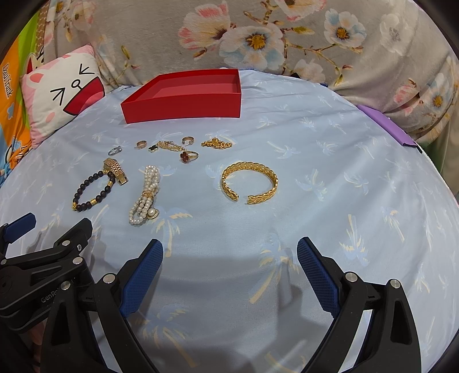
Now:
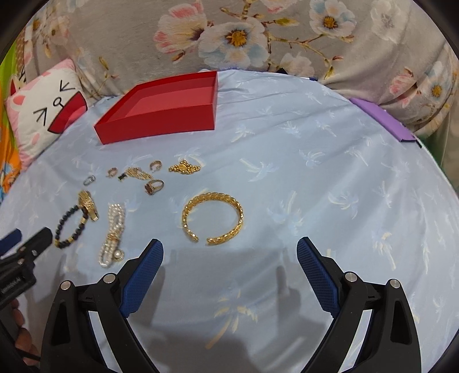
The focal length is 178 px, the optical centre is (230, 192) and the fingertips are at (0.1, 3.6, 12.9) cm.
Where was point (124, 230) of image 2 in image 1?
[159, 191]
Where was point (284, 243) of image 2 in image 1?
[313, 206]
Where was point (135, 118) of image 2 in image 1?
[163, 100]
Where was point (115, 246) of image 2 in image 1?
[150, 204]
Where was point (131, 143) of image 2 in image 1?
[158, 122]
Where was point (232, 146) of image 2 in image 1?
[258, 132]
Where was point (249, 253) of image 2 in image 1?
[285, 211]
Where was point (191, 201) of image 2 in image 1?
[228, 168]
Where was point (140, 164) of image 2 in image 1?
[171, 139]
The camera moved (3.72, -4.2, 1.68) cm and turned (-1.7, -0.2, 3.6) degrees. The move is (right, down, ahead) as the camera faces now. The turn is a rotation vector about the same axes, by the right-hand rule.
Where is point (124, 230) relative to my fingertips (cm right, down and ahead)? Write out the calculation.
Match in image 1: (159, 191)
Lens distortion: too large to triangulate
Estimated depth ~ 16.3 cm
Right of the camera ~ -11.4 cm
Down from the camera ~ 4.0 cm
From the fingertips = (right, down, depth) - fingertips = (-11.4, 4.0, 16.3) - (0.1, 3.6, 12.9) = (-11.5, 0.4, 3.4) cm
Would the fingertips close on that exact spot? no
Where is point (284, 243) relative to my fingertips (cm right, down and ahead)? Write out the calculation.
Match in image 1: (313, 206)
Lens distortion: small
Corrected for the turn = (313, 206) rotated by (1.7, 0.2, -3.6) degrees = (314, 195)
Shift in y = 195 - 243 = -48 px
Pixels from centre = 195 - 192 = 3 px
Depth = (focal length * move down - pixels from centre * move ahead) / shift = (178 * (-4.2) - 3 * 1.68) / (-48) = (-747.6 - 5.04) / (-48) = -752.64 / (-48) = 15.7 cm
Right of the camera ~ 5.0 cm
Down from the camera ~ 4.7 cm
From the fingertips = (right, down, depth) - fingertips = (5.0, 4.7, 15.7) - (0.1, 3.6, 12.9) = (4.9, 1.1, 2.8) cm
Would the fingertips close on that exact spot? no
